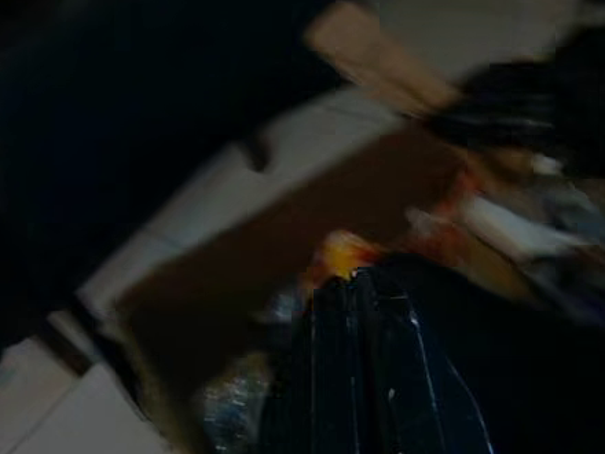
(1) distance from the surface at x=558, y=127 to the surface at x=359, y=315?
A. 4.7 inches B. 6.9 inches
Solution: B
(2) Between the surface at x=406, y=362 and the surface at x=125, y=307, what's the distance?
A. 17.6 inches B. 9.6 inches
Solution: A
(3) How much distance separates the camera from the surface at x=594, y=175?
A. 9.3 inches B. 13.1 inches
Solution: A
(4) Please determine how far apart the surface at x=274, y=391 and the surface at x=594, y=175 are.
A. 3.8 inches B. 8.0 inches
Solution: B
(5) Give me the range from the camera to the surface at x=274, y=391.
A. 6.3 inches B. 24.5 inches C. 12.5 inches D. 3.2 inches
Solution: D
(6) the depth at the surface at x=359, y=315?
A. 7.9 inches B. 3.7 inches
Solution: B
